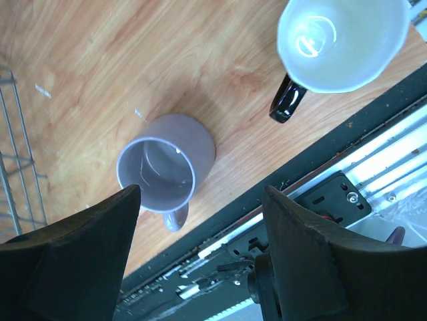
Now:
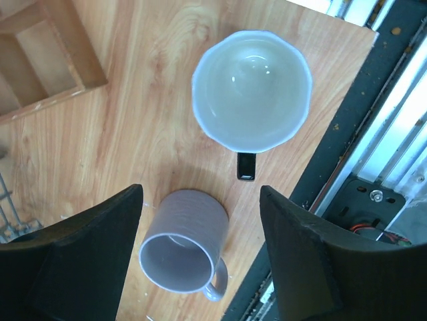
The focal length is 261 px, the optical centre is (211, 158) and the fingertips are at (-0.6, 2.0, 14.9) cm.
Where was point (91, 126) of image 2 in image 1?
[125, 2]
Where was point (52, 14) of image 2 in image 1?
out of view
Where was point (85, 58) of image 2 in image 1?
out of view
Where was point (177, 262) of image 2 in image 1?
[147, 183]
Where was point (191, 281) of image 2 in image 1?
[157, 203]
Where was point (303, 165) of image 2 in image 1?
[306, 145]
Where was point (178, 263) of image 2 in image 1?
[148, 184]
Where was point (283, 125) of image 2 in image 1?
[351, 77]
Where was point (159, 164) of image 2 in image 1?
[175, 79]
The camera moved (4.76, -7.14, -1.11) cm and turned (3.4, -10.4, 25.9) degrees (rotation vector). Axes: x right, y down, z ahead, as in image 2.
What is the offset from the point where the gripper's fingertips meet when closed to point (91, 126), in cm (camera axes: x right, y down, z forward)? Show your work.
Match in image 1: (125, 2)
Lens distortion: small
Without the rotation = (125, 2) rotated by (-3.4, 10.4, -25.9) degrees = (125, 68)
Shift in y = 68 − 126 = -58 px
Pixels from centre = 68 − 158 = -90 px
Depth = (focal length × move down − pixels from centre × move ahead) / shift = (261 × (-7.14) − (-90) × (-1.11)) / (-58) = (-1863.54 − 99.9) / (-58) = -1963.44 / (-58) = 33.9 cm
Right of the camera ≈ -15.8 cm
Down from the camera ≈ -4.3 cm
Offset = (right, down, depth) − fingertips = (-15.8, -4.3, 33.9) − (-0.6, 2.0, 14.9) = (-15.2, -6.3, 19.0) cm
Is that point where the fingertips would close? no
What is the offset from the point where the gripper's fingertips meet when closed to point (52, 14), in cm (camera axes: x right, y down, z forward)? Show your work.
Match in image 1: out of view, so can't triangulate
Estimated depth ≈ 24.9 cm
Right of the camera ≈ -15.4 cm
Down from the camera ≈ -14.0 cm
Offset = (right, down, depth) − fingertips = (-15.4, -14.0, 24.9) − (-0.6, 2.0, 14.9) = (-14.8, -16.0, 10.0) cm
Is that point where the fingertips would close? no
